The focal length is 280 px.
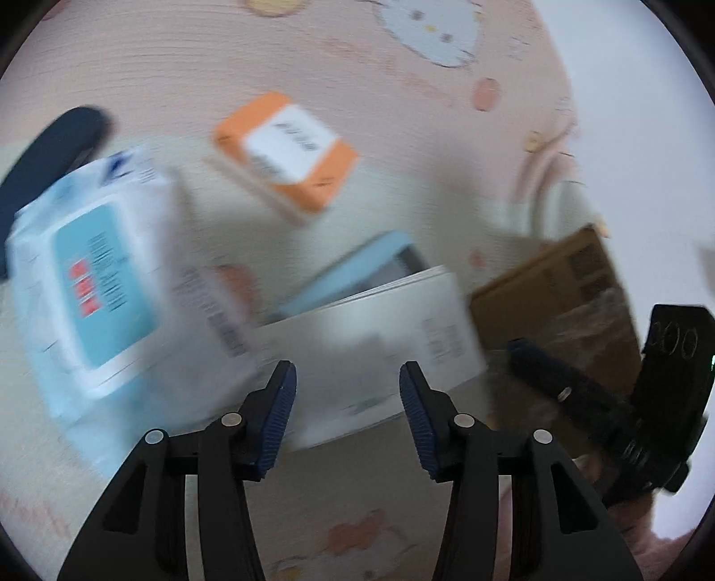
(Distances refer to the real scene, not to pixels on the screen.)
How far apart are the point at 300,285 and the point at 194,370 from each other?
11.4 cm

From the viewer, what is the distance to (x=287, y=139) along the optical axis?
183mm

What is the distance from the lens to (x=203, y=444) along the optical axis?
0.06 metres

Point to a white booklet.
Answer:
[380,343]

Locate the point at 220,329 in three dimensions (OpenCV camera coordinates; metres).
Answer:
(-0.064, 0.016, 0.120)

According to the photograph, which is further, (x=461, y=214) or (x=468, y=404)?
(x=461, y=214)

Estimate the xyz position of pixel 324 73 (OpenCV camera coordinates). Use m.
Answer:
(-0.032, -0.232, 0.215)

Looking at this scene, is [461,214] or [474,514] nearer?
[474,514]

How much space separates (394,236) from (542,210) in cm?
44.2

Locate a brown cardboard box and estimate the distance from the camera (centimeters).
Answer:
[563, 304], 22.3 centimeters

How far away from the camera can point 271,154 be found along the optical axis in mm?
173

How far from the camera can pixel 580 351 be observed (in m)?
0.21

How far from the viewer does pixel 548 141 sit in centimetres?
43.5

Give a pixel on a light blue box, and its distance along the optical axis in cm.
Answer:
[357,268], 21.1 cm

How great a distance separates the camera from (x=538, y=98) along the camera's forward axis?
346mm

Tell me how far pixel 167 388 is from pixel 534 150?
2.309 ft

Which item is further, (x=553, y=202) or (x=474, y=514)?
(x=553, y=202)

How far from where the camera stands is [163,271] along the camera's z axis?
11.0 centimetres

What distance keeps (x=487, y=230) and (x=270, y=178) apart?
424 mm

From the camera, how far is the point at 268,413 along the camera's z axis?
0.08 meters
